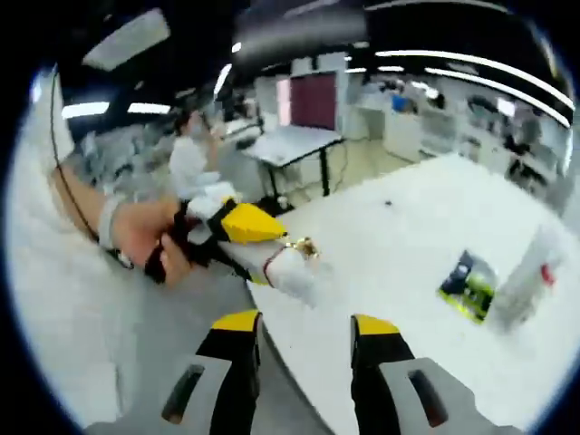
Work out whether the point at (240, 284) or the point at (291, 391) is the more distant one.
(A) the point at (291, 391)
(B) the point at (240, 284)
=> (B)
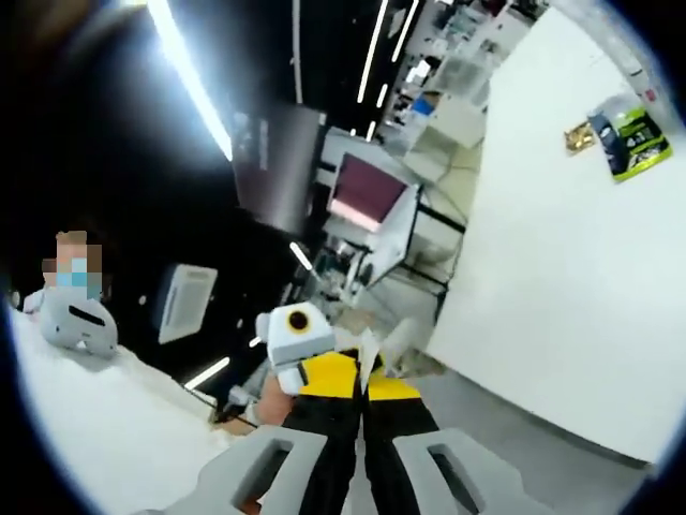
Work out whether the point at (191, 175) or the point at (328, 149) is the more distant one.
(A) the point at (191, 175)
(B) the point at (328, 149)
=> (B)
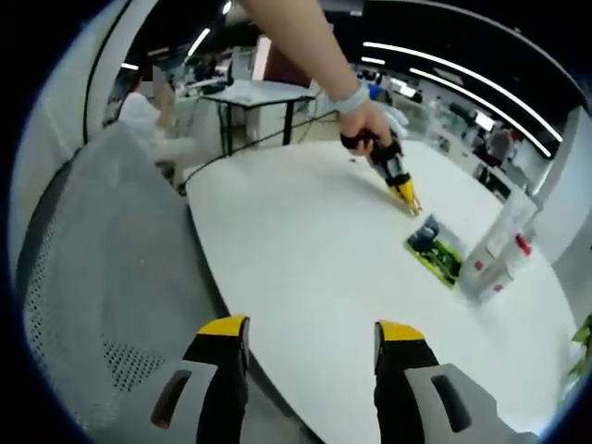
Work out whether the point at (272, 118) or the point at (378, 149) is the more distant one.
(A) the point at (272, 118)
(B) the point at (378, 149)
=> (A)
